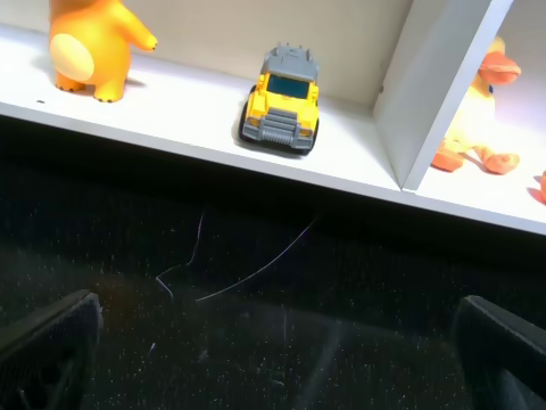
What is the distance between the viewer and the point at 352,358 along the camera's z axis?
0.27 m

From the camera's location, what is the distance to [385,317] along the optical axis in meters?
0.30

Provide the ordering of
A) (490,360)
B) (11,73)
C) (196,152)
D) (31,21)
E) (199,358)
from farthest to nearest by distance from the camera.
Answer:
1. (31,21)
2. (11,73)
3. (196,152)
4. (199,358)
5. (490,360)

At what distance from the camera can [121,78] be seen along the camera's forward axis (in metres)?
0.31

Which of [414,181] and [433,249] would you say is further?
[433,249]

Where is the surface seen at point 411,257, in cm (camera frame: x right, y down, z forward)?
(13.8, 5.3, 37.5)

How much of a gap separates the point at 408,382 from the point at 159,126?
0.26 meters

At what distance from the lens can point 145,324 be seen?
25.2 cm

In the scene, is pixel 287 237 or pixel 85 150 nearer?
pixel 287 237

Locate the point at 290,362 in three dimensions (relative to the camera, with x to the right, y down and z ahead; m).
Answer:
(0.012, 0.108, 0.252)

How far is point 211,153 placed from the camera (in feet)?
0.93

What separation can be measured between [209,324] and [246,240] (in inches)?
3.90

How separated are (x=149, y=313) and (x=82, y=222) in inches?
4.68

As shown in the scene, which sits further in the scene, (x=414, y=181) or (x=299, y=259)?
(x=299, y=259)

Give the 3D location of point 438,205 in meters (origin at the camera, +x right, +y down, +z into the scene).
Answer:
(0.129, 0.000, 0.294)

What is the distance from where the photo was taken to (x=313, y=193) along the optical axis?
438 millimetres

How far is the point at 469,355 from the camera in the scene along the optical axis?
0.09 metres

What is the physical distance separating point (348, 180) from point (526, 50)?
0.830 feet

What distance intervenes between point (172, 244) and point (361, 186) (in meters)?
0.17

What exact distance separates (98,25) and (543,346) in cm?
32.7

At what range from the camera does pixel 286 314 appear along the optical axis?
0.935 feet

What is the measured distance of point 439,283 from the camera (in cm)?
35.4

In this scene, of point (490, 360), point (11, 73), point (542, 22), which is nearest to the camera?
point (490, 360)
